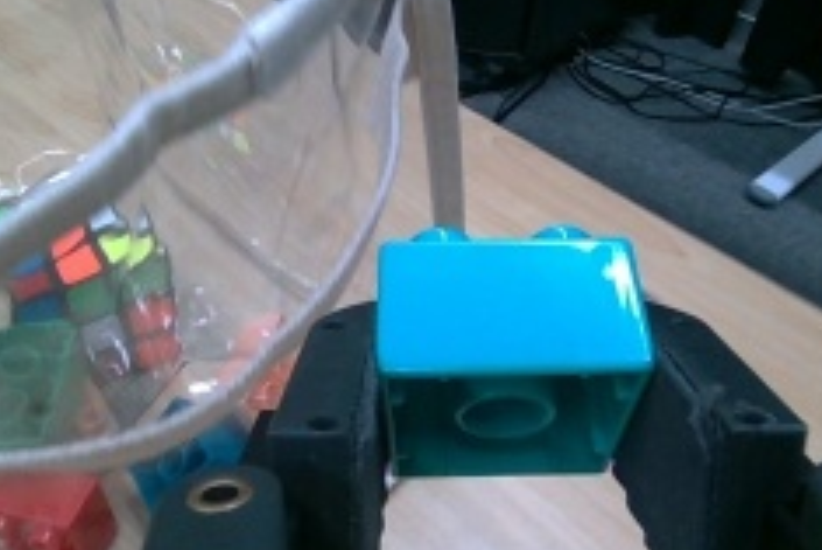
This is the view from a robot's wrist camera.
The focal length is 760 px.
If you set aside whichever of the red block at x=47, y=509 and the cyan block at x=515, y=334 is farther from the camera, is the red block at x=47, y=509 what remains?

no

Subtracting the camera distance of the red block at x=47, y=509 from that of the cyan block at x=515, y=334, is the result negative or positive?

negative

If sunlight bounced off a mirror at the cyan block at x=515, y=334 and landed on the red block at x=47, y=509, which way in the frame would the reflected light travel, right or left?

left

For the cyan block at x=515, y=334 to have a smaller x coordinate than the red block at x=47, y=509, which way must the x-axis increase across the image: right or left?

left

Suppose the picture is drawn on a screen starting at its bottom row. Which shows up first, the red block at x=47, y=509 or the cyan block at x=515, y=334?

the red block

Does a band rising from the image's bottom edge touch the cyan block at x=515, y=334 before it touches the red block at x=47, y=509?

no

